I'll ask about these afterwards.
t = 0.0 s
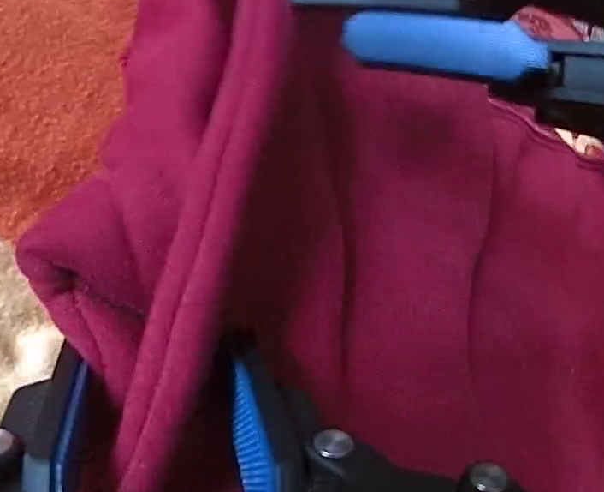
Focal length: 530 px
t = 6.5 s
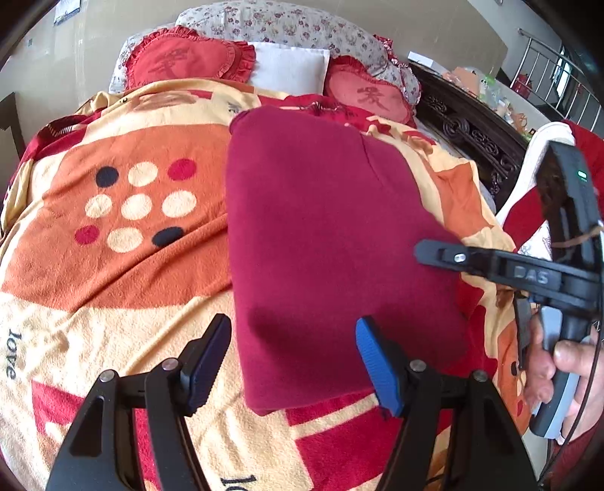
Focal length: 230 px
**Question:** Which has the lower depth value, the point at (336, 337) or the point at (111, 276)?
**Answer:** point at (336, 337)

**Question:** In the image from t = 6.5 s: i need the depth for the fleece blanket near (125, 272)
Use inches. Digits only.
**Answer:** 6.7

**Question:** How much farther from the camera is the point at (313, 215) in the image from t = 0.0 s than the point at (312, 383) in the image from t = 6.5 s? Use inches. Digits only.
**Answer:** 1.1

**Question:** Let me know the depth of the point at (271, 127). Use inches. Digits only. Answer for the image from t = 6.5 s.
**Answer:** 7.0

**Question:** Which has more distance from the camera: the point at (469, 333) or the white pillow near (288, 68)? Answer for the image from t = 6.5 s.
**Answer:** white pillow near (288, 68)

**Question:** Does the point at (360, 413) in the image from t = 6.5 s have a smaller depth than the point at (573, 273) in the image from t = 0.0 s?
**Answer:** Yes.

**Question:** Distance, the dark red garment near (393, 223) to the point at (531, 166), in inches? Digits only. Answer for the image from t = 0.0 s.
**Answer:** 6.1

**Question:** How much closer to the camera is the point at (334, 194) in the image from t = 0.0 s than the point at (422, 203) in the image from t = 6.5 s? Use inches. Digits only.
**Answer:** 5.2

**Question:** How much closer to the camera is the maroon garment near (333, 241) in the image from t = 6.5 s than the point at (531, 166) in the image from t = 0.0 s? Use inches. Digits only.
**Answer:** 5.3

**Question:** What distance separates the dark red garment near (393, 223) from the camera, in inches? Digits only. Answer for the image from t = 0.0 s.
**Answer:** 7.1

